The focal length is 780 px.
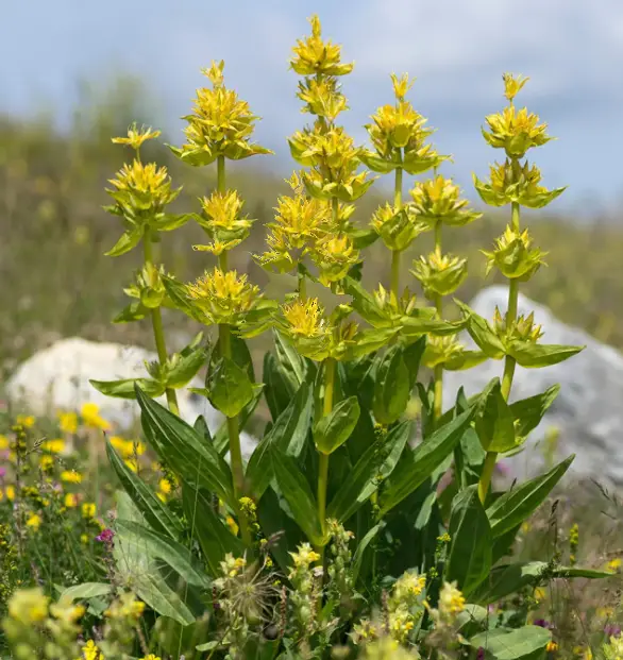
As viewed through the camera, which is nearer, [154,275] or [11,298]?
[154,275]

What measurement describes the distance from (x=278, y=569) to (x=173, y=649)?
38 centimetres

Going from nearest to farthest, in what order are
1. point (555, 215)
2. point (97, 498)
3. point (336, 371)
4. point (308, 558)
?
point (308, 558) < point (336, 371) < point (97, 498) < point (555, 215)

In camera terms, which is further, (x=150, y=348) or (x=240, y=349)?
(x=150, y=348)

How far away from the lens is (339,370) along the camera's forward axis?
236 cm

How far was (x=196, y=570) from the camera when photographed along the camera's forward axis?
7.48 feet

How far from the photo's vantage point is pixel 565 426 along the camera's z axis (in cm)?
574

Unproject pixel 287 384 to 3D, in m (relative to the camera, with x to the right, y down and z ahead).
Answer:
(-0.08, 0.17, 2.49)

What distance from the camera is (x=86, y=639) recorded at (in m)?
2.44

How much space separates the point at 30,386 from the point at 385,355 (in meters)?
4.10

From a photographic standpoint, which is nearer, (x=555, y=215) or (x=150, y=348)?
(x=150, y=348)

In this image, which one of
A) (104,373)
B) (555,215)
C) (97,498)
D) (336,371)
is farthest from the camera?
(555,215)

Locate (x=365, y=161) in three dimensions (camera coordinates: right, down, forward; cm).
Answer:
(15, -48, 221)

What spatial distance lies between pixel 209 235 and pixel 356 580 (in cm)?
107

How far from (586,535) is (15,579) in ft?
9.27

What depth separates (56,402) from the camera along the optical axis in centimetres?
566

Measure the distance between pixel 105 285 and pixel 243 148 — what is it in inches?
266

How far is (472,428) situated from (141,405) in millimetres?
1094

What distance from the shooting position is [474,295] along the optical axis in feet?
33.0

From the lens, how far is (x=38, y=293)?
26.4 feet

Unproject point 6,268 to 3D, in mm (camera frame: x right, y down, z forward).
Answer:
(-3312, -671, 8492)

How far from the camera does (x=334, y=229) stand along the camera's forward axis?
2004 millimetres

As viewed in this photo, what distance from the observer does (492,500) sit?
8.11 ft
